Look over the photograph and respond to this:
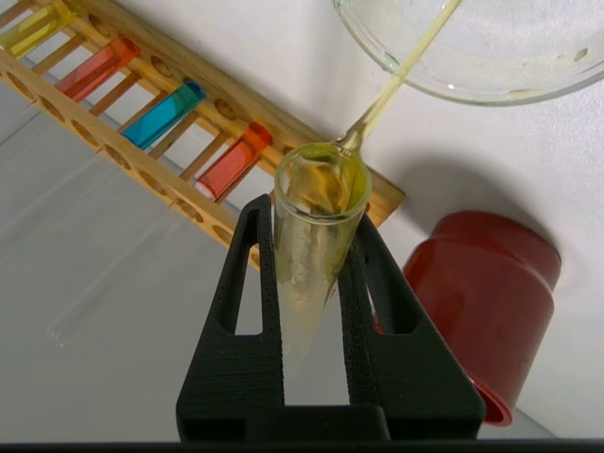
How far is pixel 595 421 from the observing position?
36.3 centimetres

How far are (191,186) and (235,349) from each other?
0.561ft

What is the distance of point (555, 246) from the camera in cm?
22.0

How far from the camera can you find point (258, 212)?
122 millimetres

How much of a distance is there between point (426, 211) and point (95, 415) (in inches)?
13.62

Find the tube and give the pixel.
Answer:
(322, 189)

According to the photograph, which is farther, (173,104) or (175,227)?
(175,227)

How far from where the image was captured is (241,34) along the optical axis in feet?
0.73

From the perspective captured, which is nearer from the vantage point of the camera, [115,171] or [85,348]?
[85,348]

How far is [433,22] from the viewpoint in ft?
0.51

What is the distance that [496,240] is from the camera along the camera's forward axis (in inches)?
8.47

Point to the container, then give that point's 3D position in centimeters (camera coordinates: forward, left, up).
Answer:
[469,95], at (13.0, -5.2, 4.1)

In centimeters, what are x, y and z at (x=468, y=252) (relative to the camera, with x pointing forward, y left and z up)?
(21.5, -8.5, -1.3)

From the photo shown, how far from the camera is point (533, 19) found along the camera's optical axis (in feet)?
0.45

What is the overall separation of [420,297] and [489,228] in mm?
53

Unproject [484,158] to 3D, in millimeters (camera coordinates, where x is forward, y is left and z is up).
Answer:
(200, -87, 32)

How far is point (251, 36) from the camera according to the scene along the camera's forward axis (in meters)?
0.22

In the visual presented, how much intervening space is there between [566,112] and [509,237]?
7.4 cm

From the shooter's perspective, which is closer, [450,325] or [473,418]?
[473,418]
